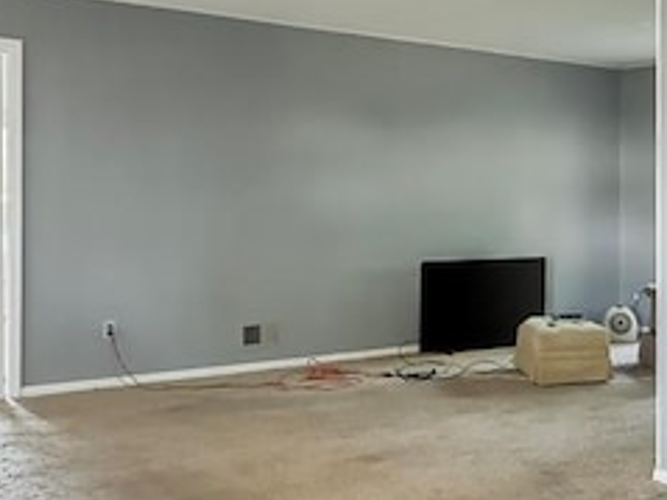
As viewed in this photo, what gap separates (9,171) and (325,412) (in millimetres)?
2455

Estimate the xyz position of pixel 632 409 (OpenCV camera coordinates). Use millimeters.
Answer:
(1741, 938, 4933)

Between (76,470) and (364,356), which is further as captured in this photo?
(364,356)

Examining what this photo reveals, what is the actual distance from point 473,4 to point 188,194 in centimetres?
235

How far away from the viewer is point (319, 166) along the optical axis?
22.4ft

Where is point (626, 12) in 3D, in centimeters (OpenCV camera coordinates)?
(195, -160, 559)

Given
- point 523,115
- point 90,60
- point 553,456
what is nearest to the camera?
point 553,456

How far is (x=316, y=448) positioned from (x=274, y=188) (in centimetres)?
262

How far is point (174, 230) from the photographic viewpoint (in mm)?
6399

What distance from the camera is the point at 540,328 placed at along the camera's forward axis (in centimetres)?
586

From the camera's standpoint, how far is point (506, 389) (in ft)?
18.5

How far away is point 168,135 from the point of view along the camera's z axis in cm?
637

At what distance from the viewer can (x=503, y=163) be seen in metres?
7.50

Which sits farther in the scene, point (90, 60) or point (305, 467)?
point (90, 60)

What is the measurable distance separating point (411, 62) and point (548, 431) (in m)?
3.57

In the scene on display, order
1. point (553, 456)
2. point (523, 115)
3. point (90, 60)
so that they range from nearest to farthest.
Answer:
point (553, 456)
point (90, 60)
point (523, 115)

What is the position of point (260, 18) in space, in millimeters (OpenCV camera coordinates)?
(-473, -1655, 6512)

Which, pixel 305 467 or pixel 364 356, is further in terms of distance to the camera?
pixel 364 356

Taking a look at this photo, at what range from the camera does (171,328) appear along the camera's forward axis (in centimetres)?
641

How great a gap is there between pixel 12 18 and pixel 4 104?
535 mm

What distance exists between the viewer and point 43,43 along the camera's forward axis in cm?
603

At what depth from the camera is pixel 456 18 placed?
20.2ft

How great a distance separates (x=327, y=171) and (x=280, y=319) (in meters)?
1.16
